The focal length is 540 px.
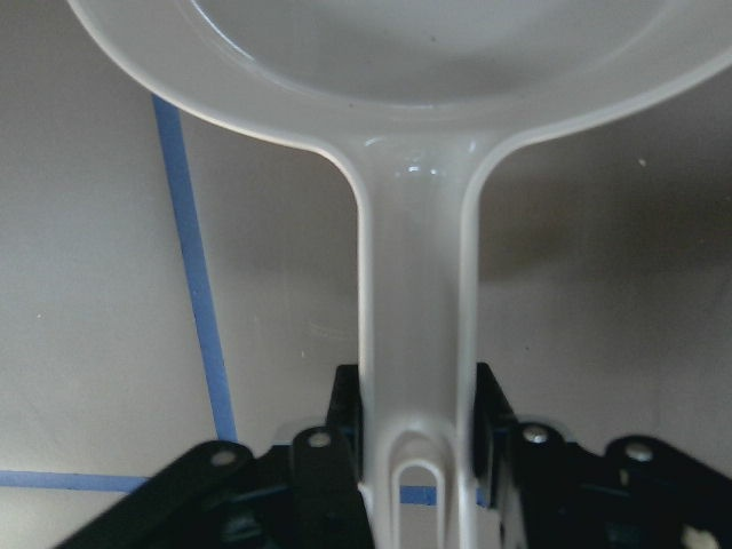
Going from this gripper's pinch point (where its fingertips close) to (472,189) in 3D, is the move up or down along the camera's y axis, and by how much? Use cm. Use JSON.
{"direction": "up", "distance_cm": 6.1}

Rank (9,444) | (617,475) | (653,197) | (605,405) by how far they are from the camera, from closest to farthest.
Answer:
1. (617,475)
2. (653,197)
3. (605,405)
4. (9,444)

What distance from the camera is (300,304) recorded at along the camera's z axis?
0.741ft

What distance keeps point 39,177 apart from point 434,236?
178 mm

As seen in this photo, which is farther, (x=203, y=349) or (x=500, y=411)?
(x=203, y=349)

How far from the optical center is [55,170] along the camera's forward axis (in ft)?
0.730

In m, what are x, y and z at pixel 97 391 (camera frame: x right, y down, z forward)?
(-0.132, 0.057, 0.254)

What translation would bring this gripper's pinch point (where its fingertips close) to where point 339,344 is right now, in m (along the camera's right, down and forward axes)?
(-0.027, -0.008, 0.070)

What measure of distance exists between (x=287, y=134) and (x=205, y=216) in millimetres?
87

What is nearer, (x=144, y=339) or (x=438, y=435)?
(x=438, y=435)

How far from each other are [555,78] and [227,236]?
0.138 metres

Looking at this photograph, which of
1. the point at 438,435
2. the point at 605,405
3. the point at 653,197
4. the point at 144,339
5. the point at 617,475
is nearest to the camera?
the point at 617,475

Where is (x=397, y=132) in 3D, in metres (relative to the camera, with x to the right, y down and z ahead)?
(0.006, -0.040, 0.152)

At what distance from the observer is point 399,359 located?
151mm

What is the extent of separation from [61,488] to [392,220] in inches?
9.69

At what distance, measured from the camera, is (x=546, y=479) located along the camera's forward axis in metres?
0.089

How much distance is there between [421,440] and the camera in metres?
0.152

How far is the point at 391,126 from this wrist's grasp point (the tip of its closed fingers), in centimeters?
8.3

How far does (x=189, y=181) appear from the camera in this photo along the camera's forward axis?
0.216 metres

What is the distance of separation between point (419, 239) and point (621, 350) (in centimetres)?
11.5

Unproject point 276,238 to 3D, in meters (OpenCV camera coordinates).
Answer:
(-0.040, -0.014, 0.218)

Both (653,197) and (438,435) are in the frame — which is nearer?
(438,435)

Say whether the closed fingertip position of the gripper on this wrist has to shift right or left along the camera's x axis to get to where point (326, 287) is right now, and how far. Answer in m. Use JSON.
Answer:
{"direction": "left", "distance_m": 0.032}

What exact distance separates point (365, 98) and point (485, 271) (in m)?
0.080

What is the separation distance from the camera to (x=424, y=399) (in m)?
0.152

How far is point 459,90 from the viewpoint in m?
0.182

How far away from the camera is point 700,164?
0.619 ft
